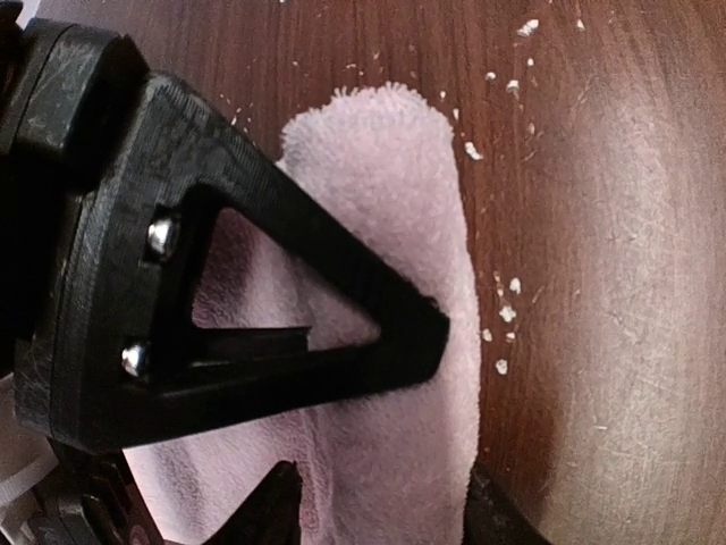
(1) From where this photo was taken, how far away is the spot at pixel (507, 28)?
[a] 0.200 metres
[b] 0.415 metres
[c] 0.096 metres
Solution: [c]
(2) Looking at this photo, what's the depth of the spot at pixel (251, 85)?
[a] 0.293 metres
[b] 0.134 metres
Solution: [b]
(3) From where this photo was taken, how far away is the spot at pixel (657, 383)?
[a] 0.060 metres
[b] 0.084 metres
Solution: [b]
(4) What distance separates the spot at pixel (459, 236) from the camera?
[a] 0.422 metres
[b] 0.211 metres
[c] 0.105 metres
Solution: [c]
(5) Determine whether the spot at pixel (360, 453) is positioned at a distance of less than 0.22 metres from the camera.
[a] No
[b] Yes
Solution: [b]
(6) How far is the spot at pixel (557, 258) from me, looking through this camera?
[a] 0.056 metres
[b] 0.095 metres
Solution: [b]
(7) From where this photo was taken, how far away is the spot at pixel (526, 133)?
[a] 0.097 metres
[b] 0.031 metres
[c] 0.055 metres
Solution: [a]
